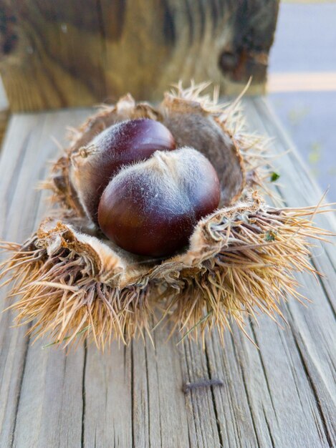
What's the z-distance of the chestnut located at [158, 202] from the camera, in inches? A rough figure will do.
5 inches

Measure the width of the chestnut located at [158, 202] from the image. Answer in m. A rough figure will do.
0.03 metres

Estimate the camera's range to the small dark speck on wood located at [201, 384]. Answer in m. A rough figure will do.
0.13 metres

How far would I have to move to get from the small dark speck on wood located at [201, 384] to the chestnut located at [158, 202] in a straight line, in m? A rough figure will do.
0.04 metres

